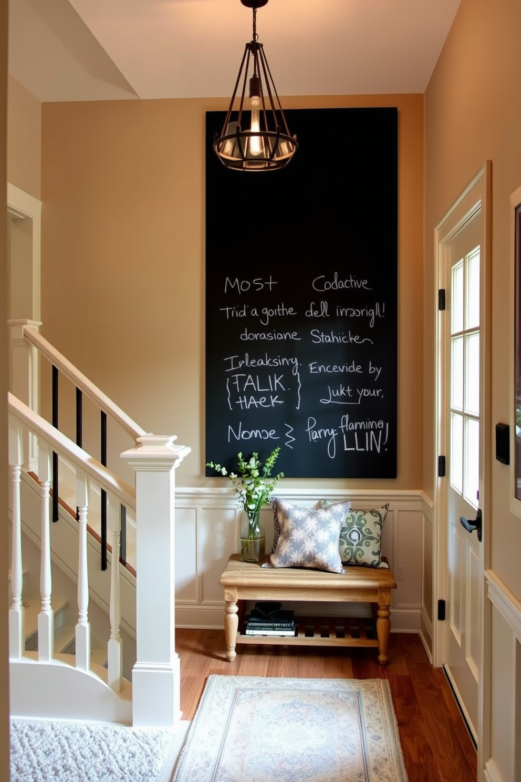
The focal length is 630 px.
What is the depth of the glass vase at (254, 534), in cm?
340.6
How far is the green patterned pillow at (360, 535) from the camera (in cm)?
329.9
